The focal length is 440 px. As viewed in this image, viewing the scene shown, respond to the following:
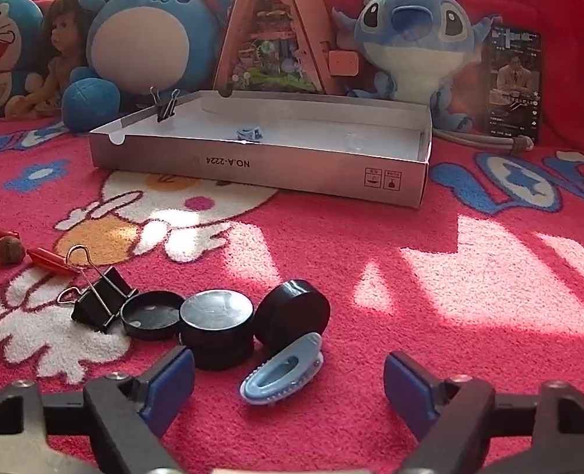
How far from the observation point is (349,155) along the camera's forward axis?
1.009 ft

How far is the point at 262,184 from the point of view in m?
0.340

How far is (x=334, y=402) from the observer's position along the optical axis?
0.526 ft

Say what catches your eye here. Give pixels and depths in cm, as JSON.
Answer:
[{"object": "light blue hair clip", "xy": [281, 378], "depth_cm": 16.0}]

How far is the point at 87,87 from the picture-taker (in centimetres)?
49.0

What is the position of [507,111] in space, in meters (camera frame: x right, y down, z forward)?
(0.282, -0.166, 0.508)

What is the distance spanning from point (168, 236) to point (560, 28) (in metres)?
0.557

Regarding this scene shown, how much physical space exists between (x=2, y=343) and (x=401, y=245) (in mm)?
236

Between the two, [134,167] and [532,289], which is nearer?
[532,289]

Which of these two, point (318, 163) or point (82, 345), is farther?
point (318, 163)

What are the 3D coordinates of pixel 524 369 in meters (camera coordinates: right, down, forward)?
(0.103, 0.058, 0.168)

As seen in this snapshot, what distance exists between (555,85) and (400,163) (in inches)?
14.50

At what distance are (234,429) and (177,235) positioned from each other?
154 mm

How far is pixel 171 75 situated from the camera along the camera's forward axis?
559 mm

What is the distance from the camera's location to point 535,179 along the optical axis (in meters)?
0.368

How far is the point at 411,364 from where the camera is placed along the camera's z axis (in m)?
0.122

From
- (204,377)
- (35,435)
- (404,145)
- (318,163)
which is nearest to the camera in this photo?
(35,435)

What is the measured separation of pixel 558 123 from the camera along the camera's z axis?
492 millimetres
